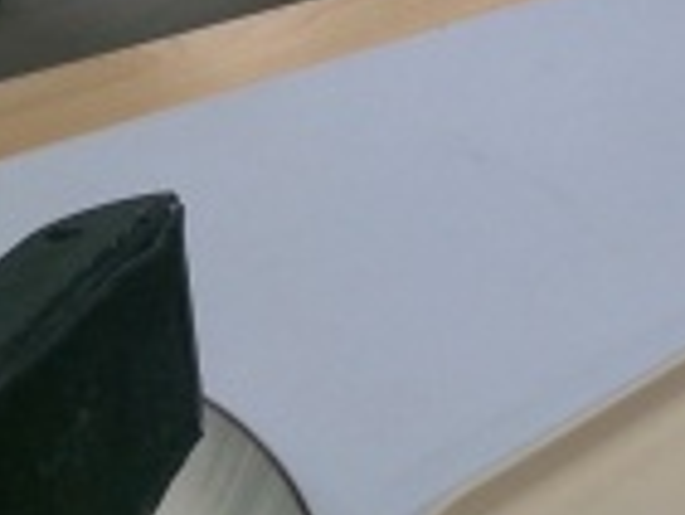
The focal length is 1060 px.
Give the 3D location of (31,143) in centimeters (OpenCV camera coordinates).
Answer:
(-11.9, -4.6, 44.0)

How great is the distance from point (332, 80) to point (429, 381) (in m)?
0.17

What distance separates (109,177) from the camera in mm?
391

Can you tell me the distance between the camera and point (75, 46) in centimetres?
162.0

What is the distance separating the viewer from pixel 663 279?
332mm

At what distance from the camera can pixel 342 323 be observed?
32.6cm

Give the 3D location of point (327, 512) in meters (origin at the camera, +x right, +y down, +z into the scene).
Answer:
(-0.002, 0.063, 0.272)

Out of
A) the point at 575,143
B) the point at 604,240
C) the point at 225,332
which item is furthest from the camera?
the point at 575,143

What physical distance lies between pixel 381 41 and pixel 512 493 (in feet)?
0.94

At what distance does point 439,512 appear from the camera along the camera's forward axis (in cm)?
25.3

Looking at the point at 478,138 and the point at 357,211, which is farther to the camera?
the point at 478,138

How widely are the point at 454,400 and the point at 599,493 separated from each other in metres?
0.05

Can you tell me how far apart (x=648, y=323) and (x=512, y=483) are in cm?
8.2

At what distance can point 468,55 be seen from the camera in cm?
45.2

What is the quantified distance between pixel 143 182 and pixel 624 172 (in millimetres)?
173

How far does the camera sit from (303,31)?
51.0cm

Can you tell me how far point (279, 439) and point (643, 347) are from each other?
0.356 ft

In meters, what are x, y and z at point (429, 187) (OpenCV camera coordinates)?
(0.032, -0.025, 0.379)

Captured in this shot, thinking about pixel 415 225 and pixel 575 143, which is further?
pixel 575 143

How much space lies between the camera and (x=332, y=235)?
360 millimetres

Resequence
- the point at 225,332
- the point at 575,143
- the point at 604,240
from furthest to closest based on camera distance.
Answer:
the point at 575,143 > the point at 604,240 > the point at 225,332

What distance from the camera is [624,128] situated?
1.321 feet

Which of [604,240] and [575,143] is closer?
[604,240]
